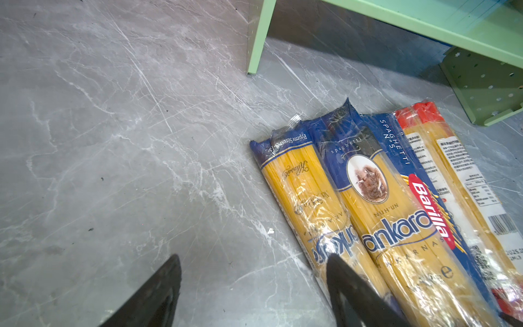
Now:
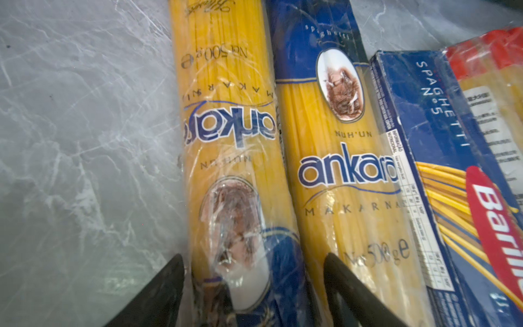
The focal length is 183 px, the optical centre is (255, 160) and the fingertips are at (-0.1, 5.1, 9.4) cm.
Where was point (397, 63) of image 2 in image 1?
[370, 121]
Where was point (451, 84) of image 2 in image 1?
[399, 131]
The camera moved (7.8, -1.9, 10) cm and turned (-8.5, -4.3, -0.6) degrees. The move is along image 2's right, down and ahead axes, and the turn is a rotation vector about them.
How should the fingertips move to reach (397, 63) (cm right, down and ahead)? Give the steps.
Match in image 1: (370, 121)
Lens distortion: small
With the camera's turn undone = (370, 121) rotated by (8.5, 4.3, 0.6) degrees = (397, 90)
Disparity in y = 90 - 63 = 27 px
Pixels from centre = 90 - 160 = -70 px
Depth = (focal length × move down - pixels from centre × move ahead) / disparity = (183 × (-1.9) - (-70) × 10) / 27 = (-347.7 - (-700)) / 27 = 352.3 / 27 = 13.0 cm
Right of the camera ≈ 10.1 cm
Down from the camera ≈ -6.4 cm
From the fingertips = (right, down, depth) - fingertips = (10.1, -6.4, 13.0) - (-0.1, 5.1, 9.4) = (10.2, -11.5, 3.6) cm
Would the fingertips close on that exact spot? no
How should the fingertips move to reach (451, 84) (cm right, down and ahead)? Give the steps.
Match in image 1: (399, 131)
Lens distortion: small, but non-square pixels can throw off triangulation
Depth by eye ≈ 14.3 cm
Right of the camera ≈ 15.4 cm
Down from the camera ≈ -5.5 cm
From the fingertips = (right, down, depth) - fingertips = (15.4, -5.5, 14.3) - (-0.1, 5.1, 9.4) = (15.5, -10.6, 4.9) cm
Would the fingertips close on that exact spot? no
